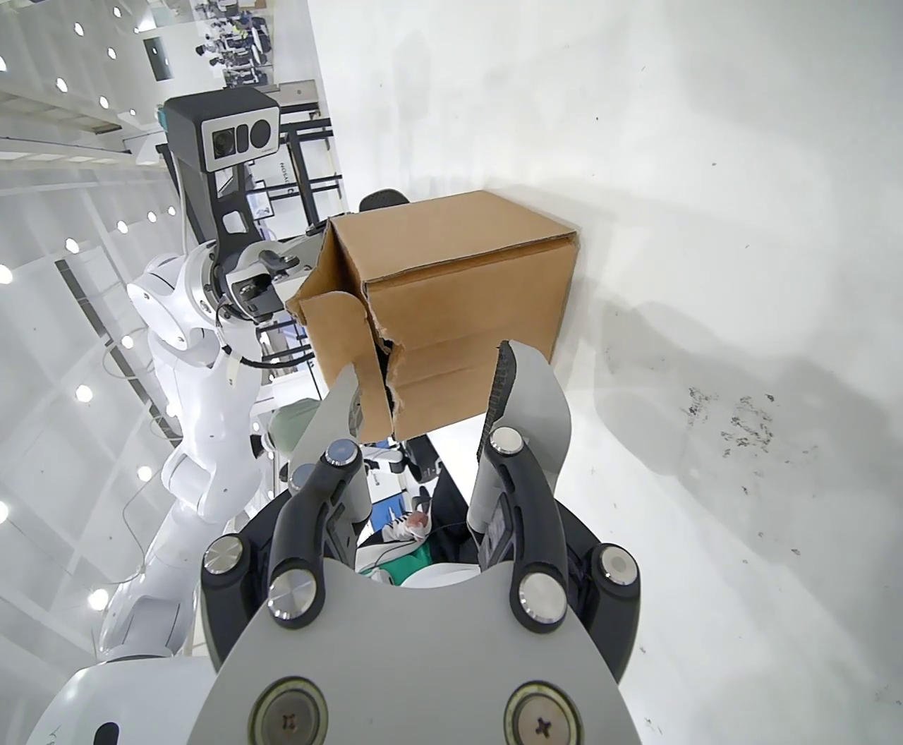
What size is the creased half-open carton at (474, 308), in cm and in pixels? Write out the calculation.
True size ≈ 10.2 cm
Edge pixels: (309, 339), (566, 292)
Size in pixels = √((566 - 309)² + (339 - 292)²) = 261 px
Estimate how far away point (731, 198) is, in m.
0.072
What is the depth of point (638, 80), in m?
0.083
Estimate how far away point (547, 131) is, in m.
0.121
